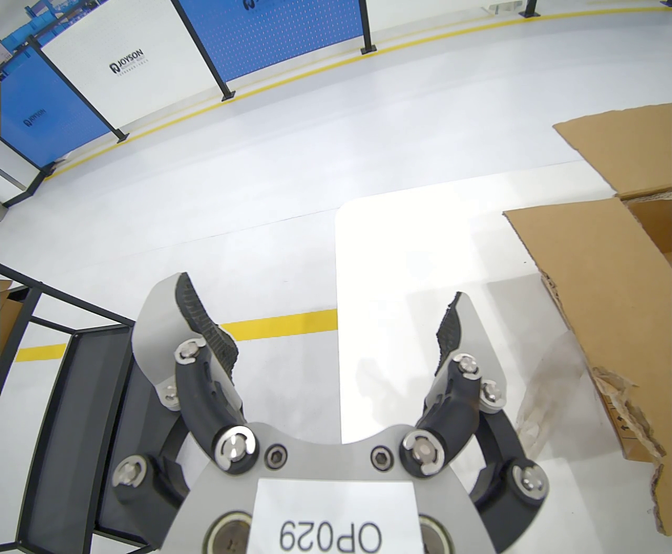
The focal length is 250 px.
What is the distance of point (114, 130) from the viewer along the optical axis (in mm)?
2590

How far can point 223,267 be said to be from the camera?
1373mm

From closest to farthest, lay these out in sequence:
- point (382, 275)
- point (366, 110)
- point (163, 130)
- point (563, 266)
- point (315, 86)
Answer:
point (563, 266) → point (382, 275) → point (366, 110) → point (315, 86) → point (163, 130)

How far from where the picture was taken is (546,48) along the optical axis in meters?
1.62

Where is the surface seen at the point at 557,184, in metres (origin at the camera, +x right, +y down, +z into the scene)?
(0.397, -0.168, 0.405)

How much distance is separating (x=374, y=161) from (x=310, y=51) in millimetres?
1595

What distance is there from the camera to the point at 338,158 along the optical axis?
1.56 metres

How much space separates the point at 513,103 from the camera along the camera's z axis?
4.674 feet

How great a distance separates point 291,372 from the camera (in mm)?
1030

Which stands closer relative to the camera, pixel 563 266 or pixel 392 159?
pixel 563 266

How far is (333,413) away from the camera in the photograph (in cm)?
92.5

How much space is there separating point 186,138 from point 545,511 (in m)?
2.91

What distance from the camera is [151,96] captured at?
2365mm

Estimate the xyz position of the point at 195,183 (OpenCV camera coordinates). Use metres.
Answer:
(-0.957, -0.732, 1.815)

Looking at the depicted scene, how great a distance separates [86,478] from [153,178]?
2.11 meters

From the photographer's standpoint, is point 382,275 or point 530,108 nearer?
point 382,275

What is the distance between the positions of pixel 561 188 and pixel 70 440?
4.730ft

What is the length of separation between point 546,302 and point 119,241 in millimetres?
2282

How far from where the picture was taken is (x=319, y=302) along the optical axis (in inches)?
45.05

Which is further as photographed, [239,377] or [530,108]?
[530,108]

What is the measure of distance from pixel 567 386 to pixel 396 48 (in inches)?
110.75

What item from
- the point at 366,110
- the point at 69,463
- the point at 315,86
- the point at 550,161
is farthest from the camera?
the point at 315,86

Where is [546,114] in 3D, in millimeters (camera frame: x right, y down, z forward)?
(1266, -968, 1327)
